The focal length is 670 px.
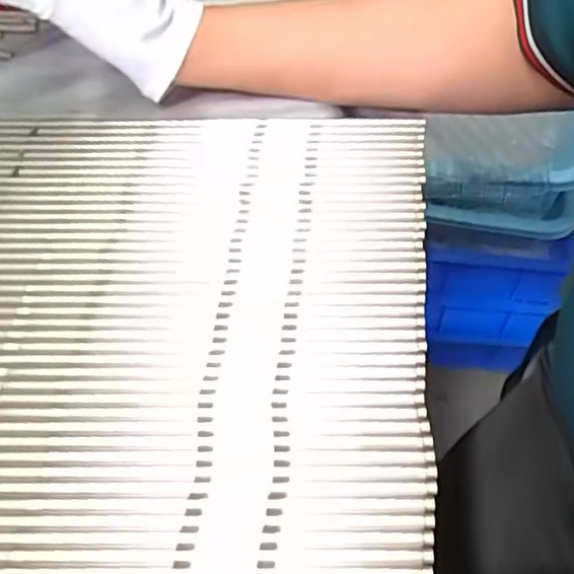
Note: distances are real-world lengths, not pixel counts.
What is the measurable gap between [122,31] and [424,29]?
15.0cm

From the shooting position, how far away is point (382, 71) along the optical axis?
0.35 m

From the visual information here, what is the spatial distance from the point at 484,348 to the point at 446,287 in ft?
0.56

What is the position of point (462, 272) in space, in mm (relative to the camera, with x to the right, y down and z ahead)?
(229, -19, 847)

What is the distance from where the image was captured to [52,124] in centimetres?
37.8

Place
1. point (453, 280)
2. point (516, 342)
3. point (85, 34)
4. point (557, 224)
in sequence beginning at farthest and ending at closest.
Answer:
1. point (516, 342)
2. point (453, 280)
3. point (557, 224)
4. point (85, 34)

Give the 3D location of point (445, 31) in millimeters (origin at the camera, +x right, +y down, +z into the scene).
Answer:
(82, -132, 332)

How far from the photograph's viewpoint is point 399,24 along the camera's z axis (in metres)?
0.34

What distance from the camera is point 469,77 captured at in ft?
1.14

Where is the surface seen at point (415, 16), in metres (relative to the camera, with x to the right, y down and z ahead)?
(0.068, -0.143, 0.341)

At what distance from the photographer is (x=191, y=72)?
0.35 metres

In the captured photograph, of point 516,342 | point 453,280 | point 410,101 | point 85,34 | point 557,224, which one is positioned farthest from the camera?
point 516,342

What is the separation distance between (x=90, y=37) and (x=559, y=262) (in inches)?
25.98

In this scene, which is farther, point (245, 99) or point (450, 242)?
point (450, 242)

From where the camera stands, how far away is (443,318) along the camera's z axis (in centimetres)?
94.2

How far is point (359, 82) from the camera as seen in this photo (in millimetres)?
355

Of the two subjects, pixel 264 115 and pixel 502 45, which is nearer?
pixel 502 45

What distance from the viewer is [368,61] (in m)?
0.34

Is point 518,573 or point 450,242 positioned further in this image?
point 450,242

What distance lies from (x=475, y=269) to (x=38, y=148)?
0.60 meters

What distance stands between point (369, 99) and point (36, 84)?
192 mm

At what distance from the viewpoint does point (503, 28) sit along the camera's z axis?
0.33 m

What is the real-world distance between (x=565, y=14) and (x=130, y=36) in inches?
8.27
